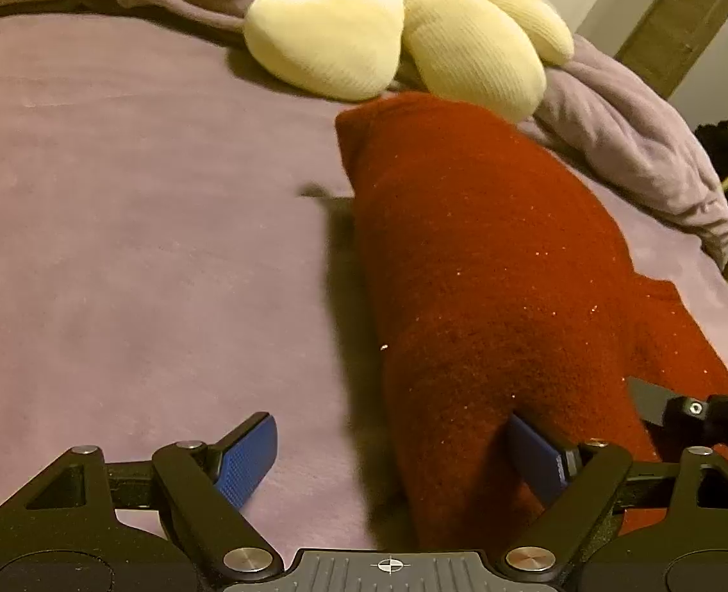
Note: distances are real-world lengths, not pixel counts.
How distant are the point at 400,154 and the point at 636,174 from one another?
1.589ft

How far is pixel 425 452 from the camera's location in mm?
154

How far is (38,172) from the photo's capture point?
0.238 metres

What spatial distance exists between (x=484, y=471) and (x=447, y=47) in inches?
17.83

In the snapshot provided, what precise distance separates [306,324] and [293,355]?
22mm

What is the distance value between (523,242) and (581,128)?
457 millimetres

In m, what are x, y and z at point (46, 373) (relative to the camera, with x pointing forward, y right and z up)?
(0.170, -0.135, -0.032)

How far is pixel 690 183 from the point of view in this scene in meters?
0.574

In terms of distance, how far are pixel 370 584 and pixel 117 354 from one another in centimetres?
17.4

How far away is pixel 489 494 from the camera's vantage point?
13.7 cm

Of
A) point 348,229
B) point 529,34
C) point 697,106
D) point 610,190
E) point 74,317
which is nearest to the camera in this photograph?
point 74,317

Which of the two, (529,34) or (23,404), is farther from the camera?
(529,34)

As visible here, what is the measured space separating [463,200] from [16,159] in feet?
0.875

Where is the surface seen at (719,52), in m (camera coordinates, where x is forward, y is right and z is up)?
(2.071, 2.160, 1.521)

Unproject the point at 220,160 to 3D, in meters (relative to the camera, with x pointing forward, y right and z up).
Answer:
(0.309, -0.098, 0.092)

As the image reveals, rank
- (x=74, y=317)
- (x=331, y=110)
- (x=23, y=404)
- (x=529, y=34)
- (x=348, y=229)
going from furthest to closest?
(x=529, y=34), (x=331, y=110), (x=348, y=229), (x=74, y=317), (x=23, y=404)

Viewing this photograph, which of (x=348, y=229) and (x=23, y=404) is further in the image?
(x=348, y=229)

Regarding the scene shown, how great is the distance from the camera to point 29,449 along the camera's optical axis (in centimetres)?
14.7

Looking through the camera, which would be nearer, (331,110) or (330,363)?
(330,363)

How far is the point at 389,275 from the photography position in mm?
203

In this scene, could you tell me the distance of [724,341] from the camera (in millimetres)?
439

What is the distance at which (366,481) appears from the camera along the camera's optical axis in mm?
196

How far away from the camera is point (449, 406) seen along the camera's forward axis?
0.153 meters
